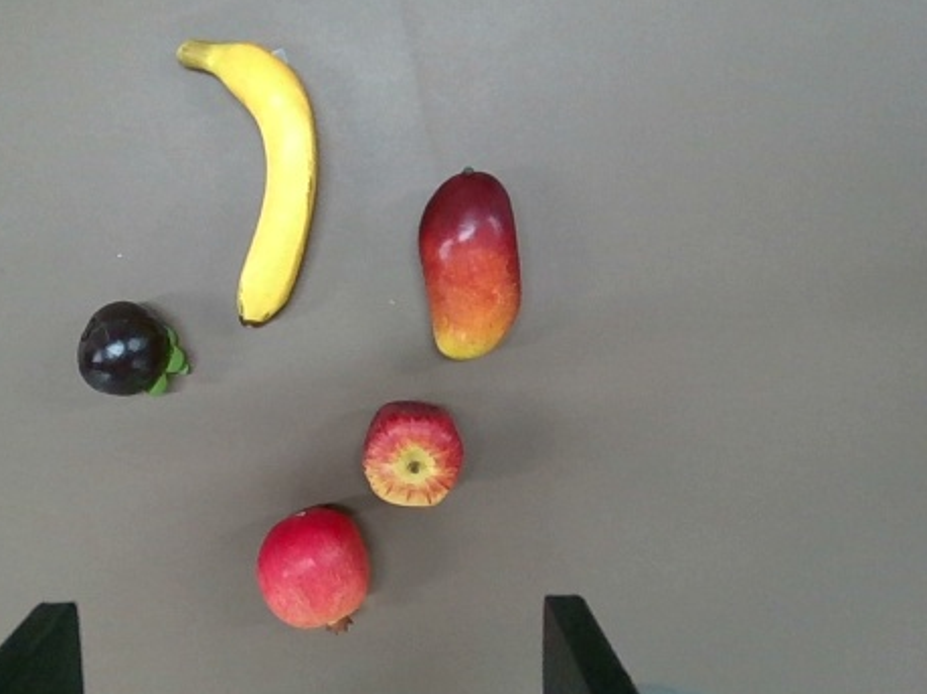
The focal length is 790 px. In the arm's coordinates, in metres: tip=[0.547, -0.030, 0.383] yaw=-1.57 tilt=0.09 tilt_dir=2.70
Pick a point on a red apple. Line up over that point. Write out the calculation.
Red apple: at (411, 442)
Where the gripper would land: (372, 315)
Gap right in the picture ≈ 0.025 m
Gap up in the picture ≈ -0.070 m
Picture right, in the arm's axes = (cos(yaw), sin(yaw)) = (cos(-1.57), sin(-1.57)) = (0.001, -1.000)
Picture up, in the arm's axes = (-sin(yaw), cos(yaw)) = (1.000, 0.001)
Move = gap right × picture right + gap up × picture up = 0.025 × (0.001, -1.000) + (-0.070) × (1.000, 0.001) = (-0.070, -0.025) m
New position = tip + move = (0.547, -0.030) + (-0.070, -0.025) = (0.477, -0.055) m
Length of the move = √((-0.070)² + (-0.025)²) = 0.074 m
Lined up before moving (within 0.02 m)? 0.074 ≥ 0.02, so no
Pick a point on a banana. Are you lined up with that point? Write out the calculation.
Banana: at (264, 83)
Where the gripper would land: (372, 315)
Gap right in the picture ≈ -0.065 m
Gap up in the picture ≈ 0.156 m
Picture right, in the arm's axes = (cos(yaw), sin(yaw)) = (cos(-1.57), sin(-1.57)) = (0.001, -1.000)
Picture up, in the arm's axes = (-sin(yaw), cos(yaw)) = (1.000, 0.001)
Move = gap right × picture right + gap up × picture up = -0.065 × (0.001, -1.000) + 0.156 × (1.000, 0.001) = (0.156, 0.065) m
New position = tip + move = (0.547, -0.030) + (0.156, 0.065) = (0.703, 0.035) m
Length of the move = √(0.156² + 0.065²) = 0.169 m
Lined up (within 0.02 m)? 0.169 ≥ 0.02, so no
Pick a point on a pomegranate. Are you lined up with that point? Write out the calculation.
Pomegranate: at (312, 563)
Where the gripper would land: (372, 315)
Gap right in the picture ≈ -0.041 m
Gap up in the picture ≈ -0.153 m
Picture right, in the arm's axes = (cos(yaw), sin(yaw)) = (cos(-1.57), sin(-1.57)) = (0.001, -1.000)
Picture up, in the arm's axes = (-sin(yaw), cos(yaw)) = (1.000, 0.001)
Move = gap right × picture right + gap up × picture up = -0.041 × (0.001, -1.000) + (-0.153) × (1.000, 0.001) = (-0.153, 0.041) m
New position = tip + move = (0.547, -0.030) + (-0.153, 0.041) = (0.394, 0.011) m
Length of the move = √((-0.153)² + 0.041²) = 0.158 m
Lined up (within 0.02 m)? 0.158 ≥ 0.02, so no
